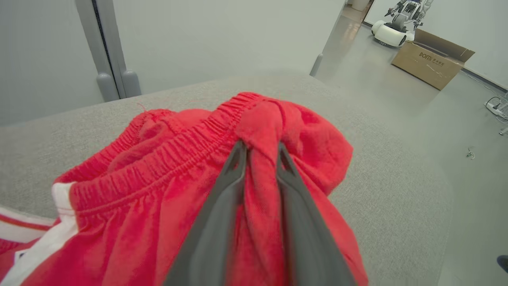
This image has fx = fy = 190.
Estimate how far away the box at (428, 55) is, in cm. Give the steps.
Real size: about 67.2 cm
Opposite edges: (405, 43), (458, 71)
Size in the image = sqrt((458 - 405)^2 + (71 - 43)^2) = 60 px
Depth = focal length * real size / size in the image = 190 * 67.2 / 60 = 212.8 cm
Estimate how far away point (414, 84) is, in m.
2.293
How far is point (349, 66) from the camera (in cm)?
217.1
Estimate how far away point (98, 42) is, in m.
0.496
